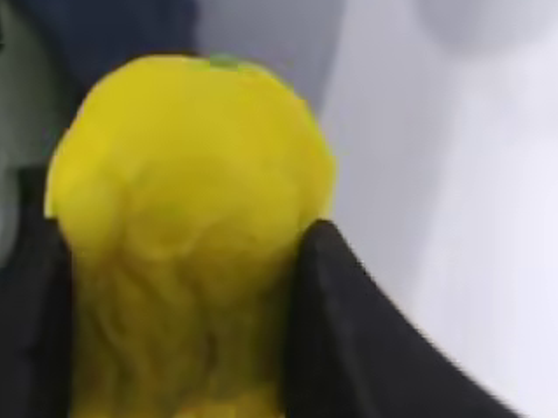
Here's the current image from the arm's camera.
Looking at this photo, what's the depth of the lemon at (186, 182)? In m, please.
Approximately 0.103 meters
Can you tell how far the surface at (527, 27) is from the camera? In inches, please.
Approximately 8.1 inches
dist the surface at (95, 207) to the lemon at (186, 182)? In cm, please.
Approximately 1.2 centimeters
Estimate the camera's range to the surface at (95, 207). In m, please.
Approximately 0.104 meters
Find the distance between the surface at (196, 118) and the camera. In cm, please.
Approximately 10.4 centimeters
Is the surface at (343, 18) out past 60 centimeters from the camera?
No
